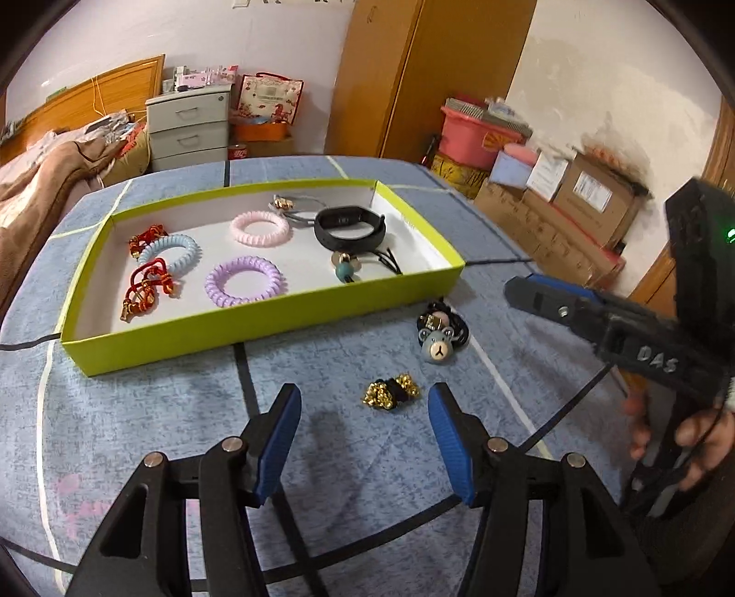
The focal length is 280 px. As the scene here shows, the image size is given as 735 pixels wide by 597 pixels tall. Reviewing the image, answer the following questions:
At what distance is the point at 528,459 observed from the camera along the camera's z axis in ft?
0.227

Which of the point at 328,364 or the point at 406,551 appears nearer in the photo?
the point at 406,551

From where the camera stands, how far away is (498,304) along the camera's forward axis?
0.229 meters

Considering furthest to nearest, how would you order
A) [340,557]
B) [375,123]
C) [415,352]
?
[375,123]
[415,352]
[340,557]

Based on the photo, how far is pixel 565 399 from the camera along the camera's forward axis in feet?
0.567

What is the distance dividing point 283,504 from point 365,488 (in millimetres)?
39

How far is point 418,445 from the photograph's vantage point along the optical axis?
136 mm

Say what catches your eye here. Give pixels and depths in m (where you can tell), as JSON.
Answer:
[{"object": "lime-green tray", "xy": [257, 321], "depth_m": 0.146}, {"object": "black cable", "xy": [563, 413]}, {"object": "black band", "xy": [349, 227]}, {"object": "wooden wardrobe", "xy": [422, 78], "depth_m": 0.764}, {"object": "gold-bead tie", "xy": [390, 392]}, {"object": "bear-charm hair tie", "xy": [436, 342]}]

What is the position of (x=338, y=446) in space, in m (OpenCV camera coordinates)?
(-0.012, 0.064, 0.129)

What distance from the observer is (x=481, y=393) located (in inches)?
6.53

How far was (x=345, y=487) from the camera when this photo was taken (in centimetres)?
11.5

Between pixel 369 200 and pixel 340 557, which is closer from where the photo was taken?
pixel 340 557

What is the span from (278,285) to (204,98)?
124.0 centimetres

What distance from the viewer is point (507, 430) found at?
149 millimetres

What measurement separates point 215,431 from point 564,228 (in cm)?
92.7

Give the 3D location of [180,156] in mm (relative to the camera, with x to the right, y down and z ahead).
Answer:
(-833, -728, 935)

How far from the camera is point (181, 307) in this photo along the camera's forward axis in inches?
6.25

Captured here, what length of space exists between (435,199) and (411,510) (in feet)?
1.187
